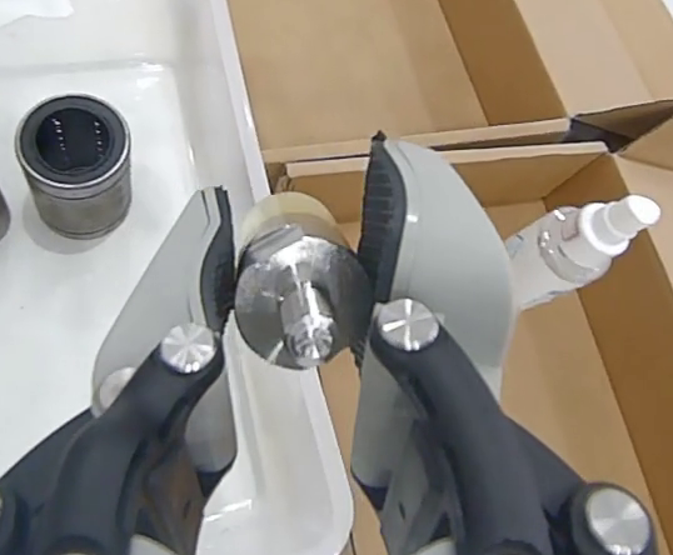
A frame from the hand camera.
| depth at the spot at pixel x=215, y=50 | 29cm |
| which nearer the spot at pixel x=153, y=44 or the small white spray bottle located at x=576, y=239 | the small white spray bottle located at x=576, y=239 |
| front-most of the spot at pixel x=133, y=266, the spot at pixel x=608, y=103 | the spot at pixel x=133, y=266 |
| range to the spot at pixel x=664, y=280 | 35cm |
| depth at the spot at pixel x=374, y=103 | 41cm |
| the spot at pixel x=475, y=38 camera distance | 43cm |
